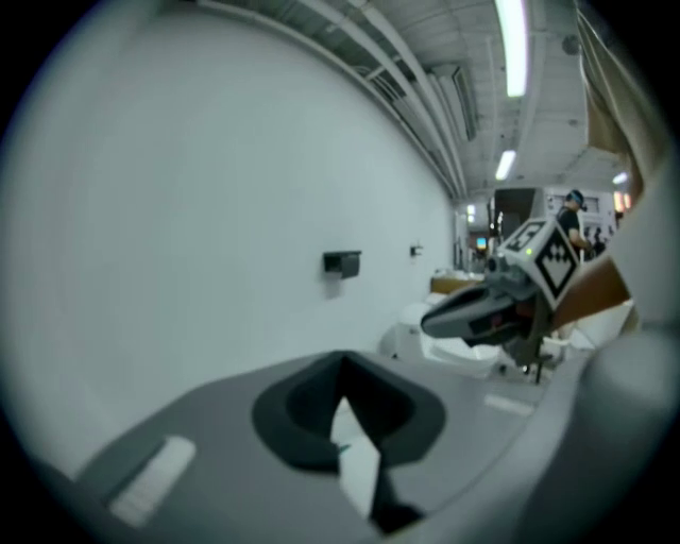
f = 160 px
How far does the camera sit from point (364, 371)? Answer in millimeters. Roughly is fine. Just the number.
83
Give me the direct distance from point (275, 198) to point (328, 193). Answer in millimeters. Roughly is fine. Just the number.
288
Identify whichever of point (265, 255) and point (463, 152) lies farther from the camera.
point (463, 152)
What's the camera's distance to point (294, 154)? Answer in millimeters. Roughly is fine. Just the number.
601
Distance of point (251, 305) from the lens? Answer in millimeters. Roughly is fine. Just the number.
528
